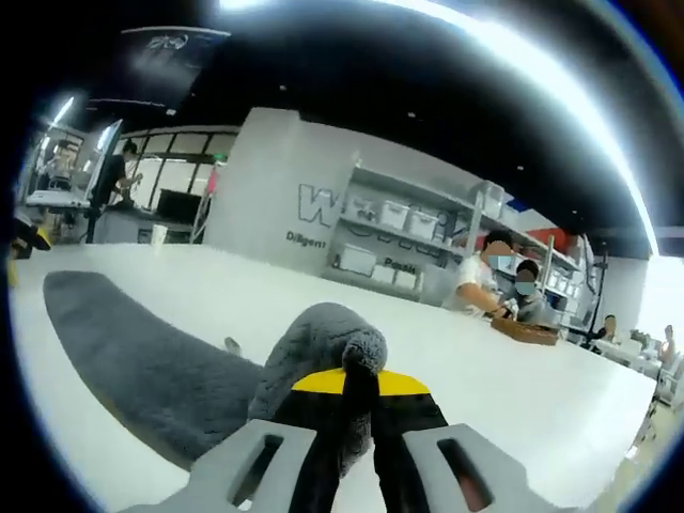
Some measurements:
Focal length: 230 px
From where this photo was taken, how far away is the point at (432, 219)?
2.269 meters

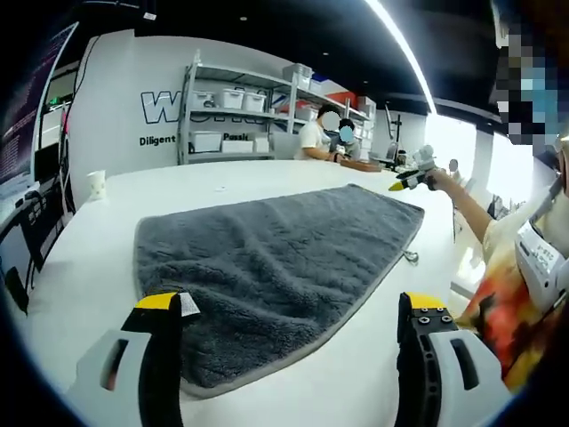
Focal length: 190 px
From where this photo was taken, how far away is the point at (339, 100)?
4.132 meters

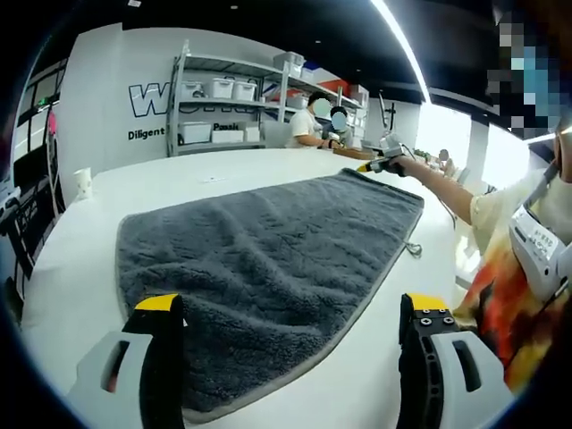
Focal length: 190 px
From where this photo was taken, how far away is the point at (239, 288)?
0.164 meters

